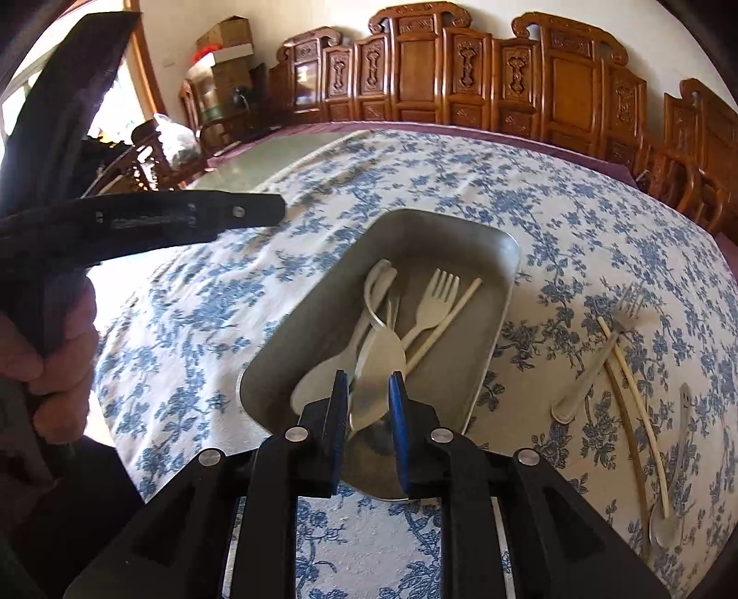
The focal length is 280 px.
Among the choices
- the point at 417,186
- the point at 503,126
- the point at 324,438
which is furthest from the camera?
the point at 503,126

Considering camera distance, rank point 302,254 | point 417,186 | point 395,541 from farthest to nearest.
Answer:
point 417,186
point 302,254
point 395,541

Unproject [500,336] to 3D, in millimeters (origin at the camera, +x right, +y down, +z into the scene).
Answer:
(104, 20, 205)

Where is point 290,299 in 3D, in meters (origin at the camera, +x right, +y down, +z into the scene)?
(-0.073, -0.011, 0.264)

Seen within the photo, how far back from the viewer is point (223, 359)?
22.4cm

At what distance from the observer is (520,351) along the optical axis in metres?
0.193

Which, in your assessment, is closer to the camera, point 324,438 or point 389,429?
point 324,438

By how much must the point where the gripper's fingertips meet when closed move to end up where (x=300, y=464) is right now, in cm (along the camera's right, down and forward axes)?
(-1.9, 0.5, -6.2)

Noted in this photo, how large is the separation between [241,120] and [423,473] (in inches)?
76.52

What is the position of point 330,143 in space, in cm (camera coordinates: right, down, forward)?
(-8.8, -40.5, 59.6)

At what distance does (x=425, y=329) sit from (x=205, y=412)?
18.9cm

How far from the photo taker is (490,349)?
0.194 meters

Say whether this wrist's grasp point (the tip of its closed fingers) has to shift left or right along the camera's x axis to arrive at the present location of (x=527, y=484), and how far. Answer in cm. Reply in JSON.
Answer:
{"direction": "right", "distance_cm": 3.8}

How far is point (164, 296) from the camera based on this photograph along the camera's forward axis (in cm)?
30.3

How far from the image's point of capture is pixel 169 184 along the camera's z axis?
114.2cm

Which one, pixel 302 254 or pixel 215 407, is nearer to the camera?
pixel 215 407

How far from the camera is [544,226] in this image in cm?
28.5

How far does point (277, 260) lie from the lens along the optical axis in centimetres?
30.5

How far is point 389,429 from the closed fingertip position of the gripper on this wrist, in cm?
6.1

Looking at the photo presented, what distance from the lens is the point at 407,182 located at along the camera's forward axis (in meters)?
0.396

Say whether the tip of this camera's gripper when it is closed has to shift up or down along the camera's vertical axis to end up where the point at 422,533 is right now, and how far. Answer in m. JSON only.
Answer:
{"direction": "down", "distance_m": 0.092}

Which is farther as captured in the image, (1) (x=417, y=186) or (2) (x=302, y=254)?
(1) (x=417, y=186)

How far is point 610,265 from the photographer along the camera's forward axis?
235mm

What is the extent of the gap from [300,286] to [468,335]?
0.163 m

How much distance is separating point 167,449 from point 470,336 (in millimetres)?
265

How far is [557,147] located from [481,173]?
82.4cm

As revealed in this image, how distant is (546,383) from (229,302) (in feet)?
0.981
